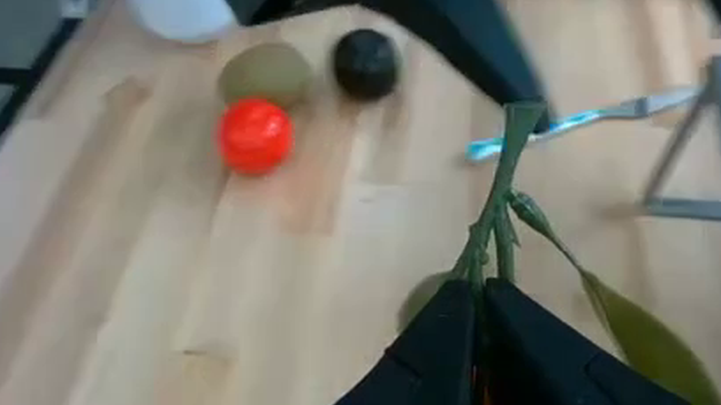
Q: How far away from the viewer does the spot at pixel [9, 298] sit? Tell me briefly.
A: In this image, the depth of the spot at pixel [9, 298] is roughly 40.3 cm.
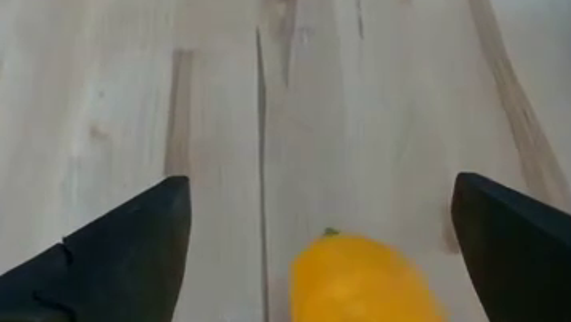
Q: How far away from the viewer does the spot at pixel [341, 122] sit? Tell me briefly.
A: In this image, the depth of the spot at pixel [341, 122] is roughly 25.1 cm.
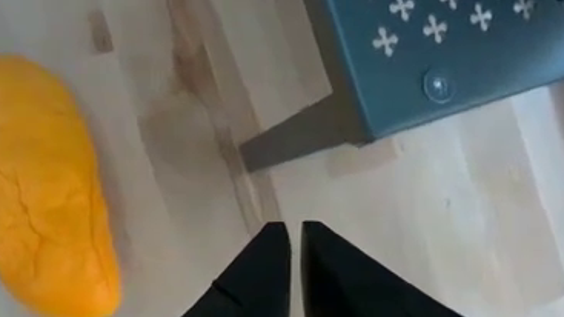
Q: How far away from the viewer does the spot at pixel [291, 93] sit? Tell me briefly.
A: In this image, the depth of the spot at pixel [291, 93] is roughly 26.9 cm.
